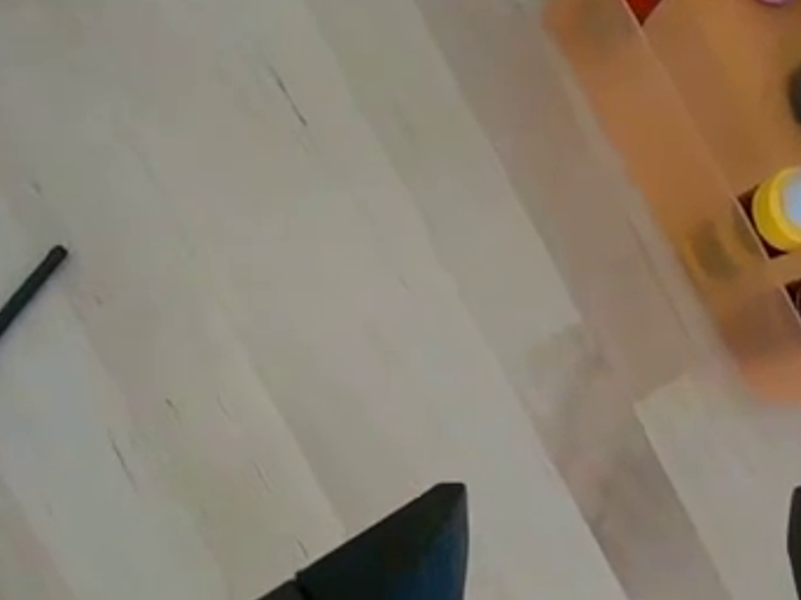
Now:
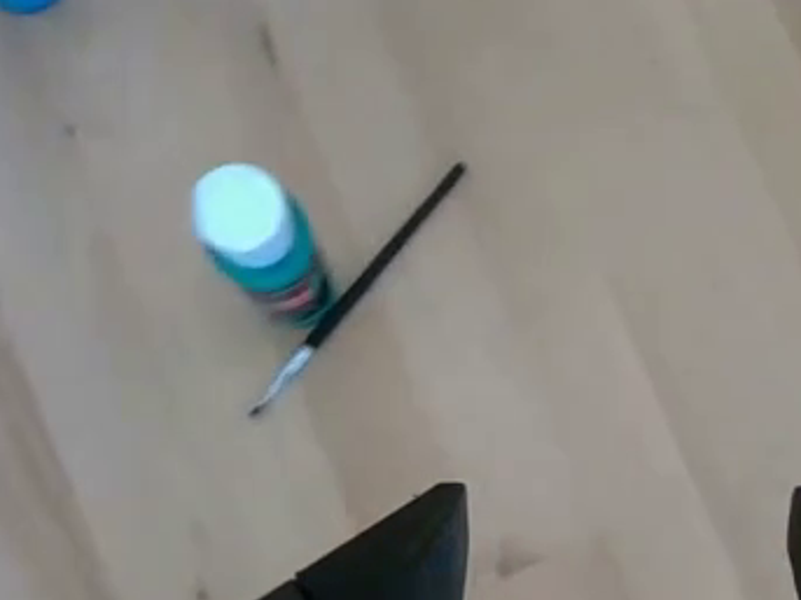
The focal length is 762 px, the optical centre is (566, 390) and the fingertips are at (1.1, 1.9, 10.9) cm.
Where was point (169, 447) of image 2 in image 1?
out of view
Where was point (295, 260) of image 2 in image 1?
out of view
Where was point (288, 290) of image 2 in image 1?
out of view
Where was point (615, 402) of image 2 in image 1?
[273, 495]
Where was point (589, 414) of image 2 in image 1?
[242, 511]
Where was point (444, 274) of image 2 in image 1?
[45, 370]
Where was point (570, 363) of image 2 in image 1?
[215, 457]
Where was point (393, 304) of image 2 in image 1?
out of view
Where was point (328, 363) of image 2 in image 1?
out of view
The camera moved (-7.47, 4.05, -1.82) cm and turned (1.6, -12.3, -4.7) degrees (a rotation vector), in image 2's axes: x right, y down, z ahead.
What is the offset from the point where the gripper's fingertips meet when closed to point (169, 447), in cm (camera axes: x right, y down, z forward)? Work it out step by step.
Match in image 1: out of view, so can't triangulate
Depth: about 30.6 cm
Right of the camera: about -16.1 cm
Down from the camera: about 2.3 cm
From the fingertips = (right, down, depth) - fingertips = (-16.1, 2.3, 30.6) - (1.1, 1.9, 10.9) = (-17.2, 0.4, 19.7) cm
If I closed now, would that point be between the fingertips? no
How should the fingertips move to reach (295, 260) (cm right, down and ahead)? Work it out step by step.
Match in image 1: out of view, so can't triangulate
Depth: about 24.7 cm
Right of the camera = (x - centre x) * depth / focal length = (295 - 566) * 24.7 / 762 = -8.8 cm
Down from the camera = (y - centre y) * depth / focal length = (260 - 390) * 24.7 / 762 = -4.2 cm
From the fingertips = (right, down, depth) - fingertips = (-8.8, -4.2, 24.7) - (1.1, 1.9, 10.9) = (-9.9, -6.1, 13.8) cm
If I closed now, would that point be between the fingertips? no
